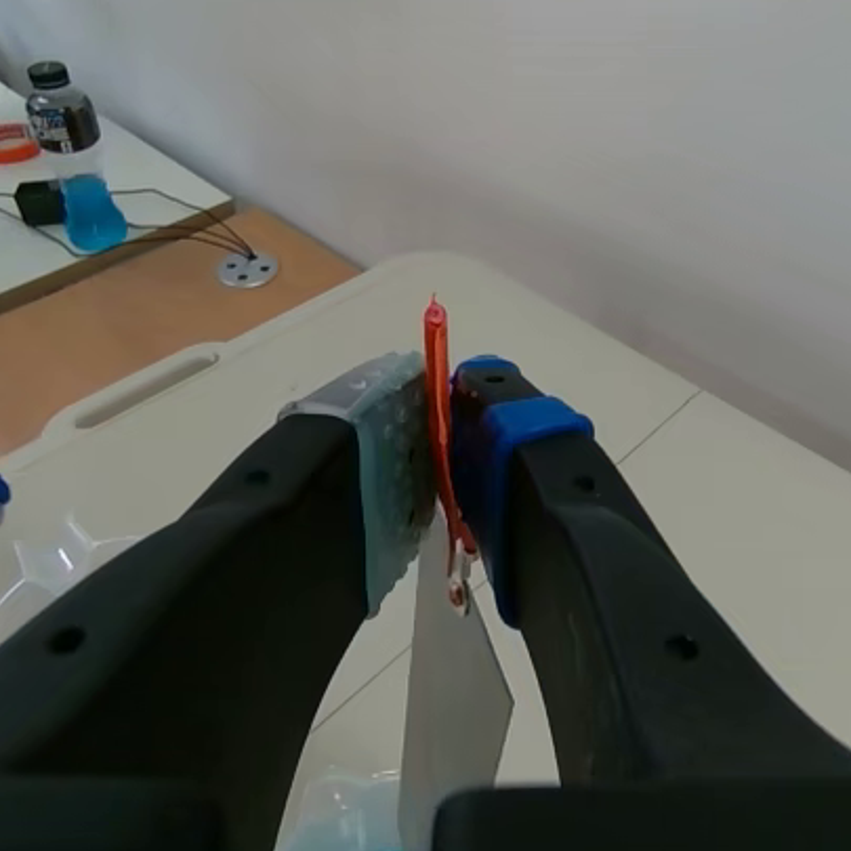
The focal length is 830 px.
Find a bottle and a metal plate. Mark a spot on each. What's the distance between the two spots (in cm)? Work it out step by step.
Bottle: at (61, 114), depth: about 91.2 cm
Metal plate: at (240, 272), depth: about 103.7 cm
Gap in the image plane: about 22.8 cm
Depth gap = 103.7 - 91.2 = 12.5 cm
Distance = sqrt(gap in the image plane^2 + depth gap^2) = sqrt(22.8^2 + 12.5^2) = 26.0 cm
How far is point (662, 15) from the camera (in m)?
0.625
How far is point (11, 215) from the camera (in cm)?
106.3
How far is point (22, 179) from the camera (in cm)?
113.3
